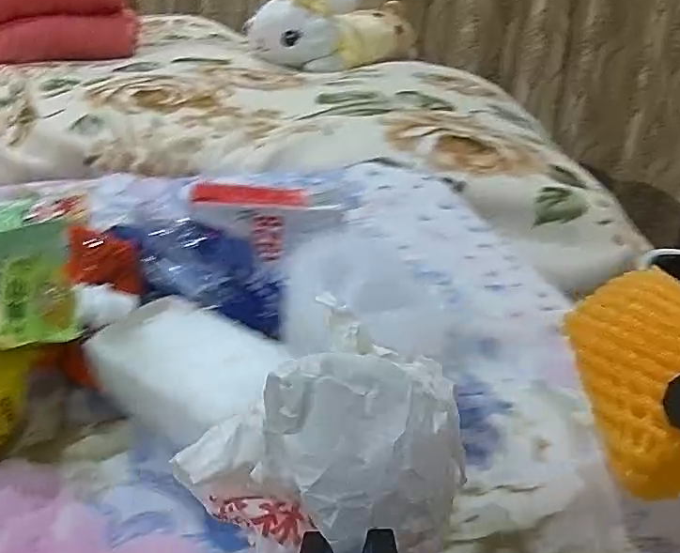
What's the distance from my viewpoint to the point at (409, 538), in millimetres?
Roughly 113 millimetres.
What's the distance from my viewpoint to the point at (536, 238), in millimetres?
Roughly 543 millimetres.
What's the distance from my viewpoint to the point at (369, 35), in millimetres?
Roughly 943 millimetres.
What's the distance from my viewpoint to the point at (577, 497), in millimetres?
Roughly 203 millimetres.
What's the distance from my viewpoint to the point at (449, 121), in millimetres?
Roughly 621 millimetres.
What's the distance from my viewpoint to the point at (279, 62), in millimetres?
Roughly 847 millimetres.
